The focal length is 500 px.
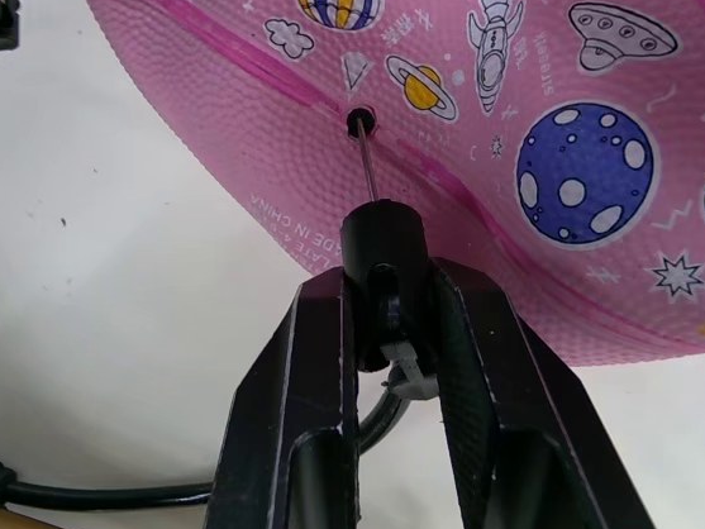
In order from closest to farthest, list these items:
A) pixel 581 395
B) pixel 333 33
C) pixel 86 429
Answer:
pixel 581 395, pixel 333 33, pixel 86 429

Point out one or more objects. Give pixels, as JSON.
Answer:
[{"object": "thin metal needle", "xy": [367, 157]}]

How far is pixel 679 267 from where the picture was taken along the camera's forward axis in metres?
0.077

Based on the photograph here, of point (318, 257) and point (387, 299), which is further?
point (318, 257)

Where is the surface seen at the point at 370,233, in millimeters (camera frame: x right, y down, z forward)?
(3, -6, 95)

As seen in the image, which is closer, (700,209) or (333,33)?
(700,209)

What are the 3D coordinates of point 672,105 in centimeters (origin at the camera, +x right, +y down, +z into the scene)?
(4.8, -2.4, 7.4)

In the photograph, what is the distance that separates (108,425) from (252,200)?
10.6 cm

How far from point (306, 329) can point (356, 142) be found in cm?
5.9

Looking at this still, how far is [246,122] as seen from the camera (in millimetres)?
119

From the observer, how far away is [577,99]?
0.082 metres

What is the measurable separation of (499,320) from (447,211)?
4.4 centimetres

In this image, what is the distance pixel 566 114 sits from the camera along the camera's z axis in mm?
83

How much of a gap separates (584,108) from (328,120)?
0.189 feet

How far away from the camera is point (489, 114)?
3.88 inches

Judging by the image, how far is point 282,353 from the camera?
70mm

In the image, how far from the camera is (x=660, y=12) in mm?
71

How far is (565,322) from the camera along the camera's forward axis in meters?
0.094
